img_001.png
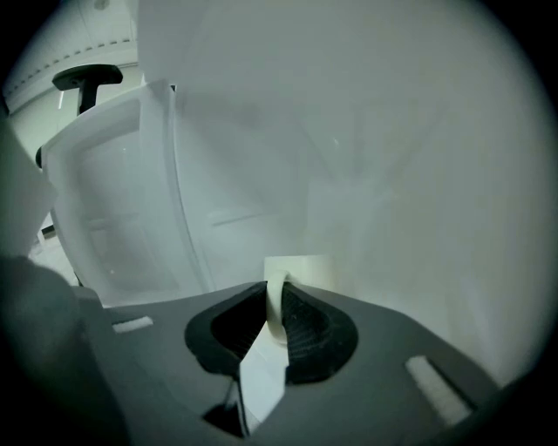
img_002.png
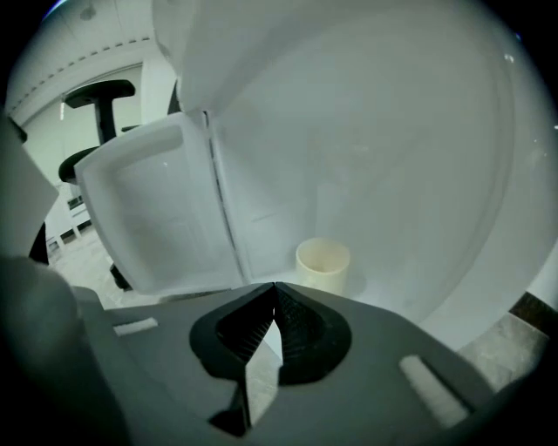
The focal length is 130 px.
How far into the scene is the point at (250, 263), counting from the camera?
About 24.9 centimetres.
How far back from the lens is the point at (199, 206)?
About 18.8 centimetres.
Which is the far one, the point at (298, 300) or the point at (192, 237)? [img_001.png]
The point at (192, 237).
